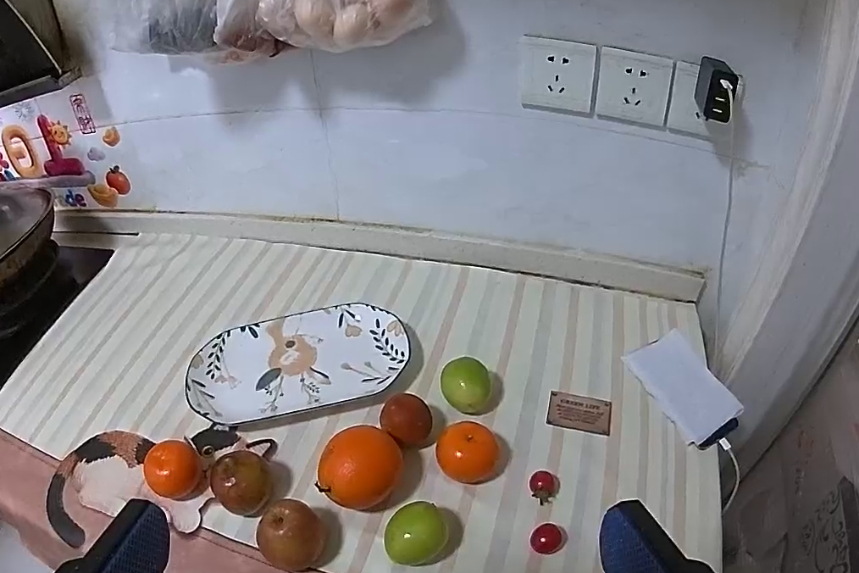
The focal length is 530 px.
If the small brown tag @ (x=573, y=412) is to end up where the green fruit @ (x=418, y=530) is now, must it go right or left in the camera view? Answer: left
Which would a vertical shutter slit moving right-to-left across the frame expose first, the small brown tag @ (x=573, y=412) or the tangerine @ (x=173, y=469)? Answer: the small brown tag
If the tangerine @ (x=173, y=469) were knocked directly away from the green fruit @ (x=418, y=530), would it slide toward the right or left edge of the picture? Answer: left
